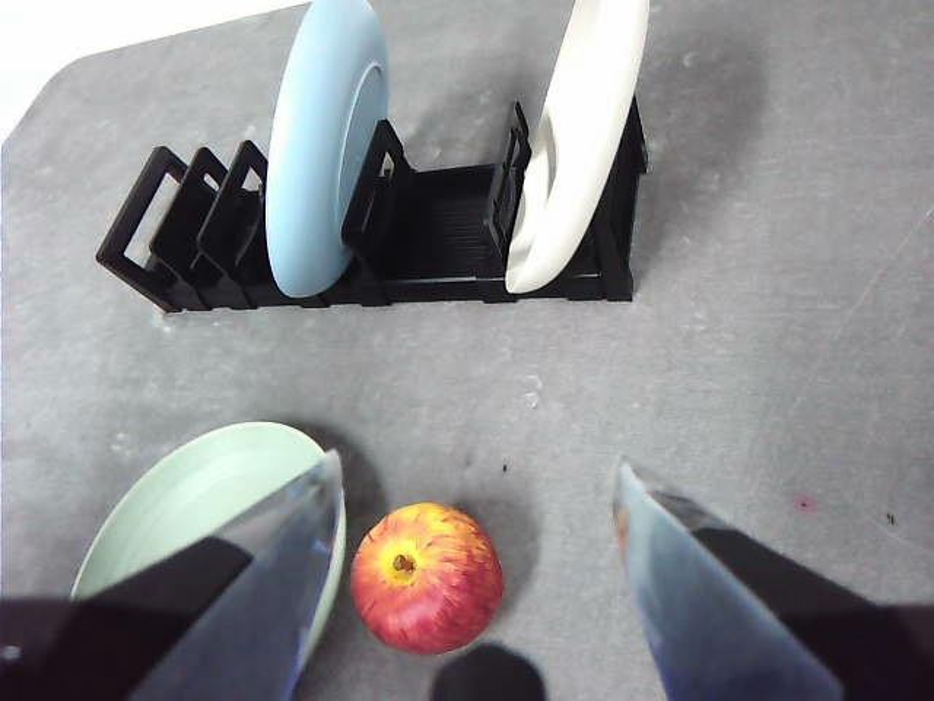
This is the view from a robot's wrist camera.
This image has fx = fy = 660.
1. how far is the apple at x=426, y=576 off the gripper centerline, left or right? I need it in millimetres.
For the apple at x=426, y=576: 24 millimetres left.
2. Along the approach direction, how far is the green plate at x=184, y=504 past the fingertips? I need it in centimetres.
Around 27.1 centimetres forward.
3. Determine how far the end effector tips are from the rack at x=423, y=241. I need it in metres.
0.377 metres from the fingertips.
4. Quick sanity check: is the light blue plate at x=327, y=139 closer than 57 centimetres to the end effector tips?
yes
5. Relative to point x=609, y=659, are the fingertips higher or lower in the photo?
The fingertips are higher in the photo.
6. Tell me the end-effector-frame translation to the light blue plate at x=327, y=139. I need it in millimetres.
It's 80 millimetres left, 49 millimetres up and 256 millimetres forward in the gripper's frame.
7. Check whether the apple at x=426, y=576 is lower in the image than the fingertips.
Yes.
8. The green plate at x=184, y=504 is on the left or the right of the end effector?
Left, as far as I can tell.
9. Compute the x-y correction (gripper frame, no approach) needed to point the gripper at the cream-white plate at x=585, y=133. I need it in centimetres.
You'd move 4.7 centimetres right and 5.6 centimetres up.
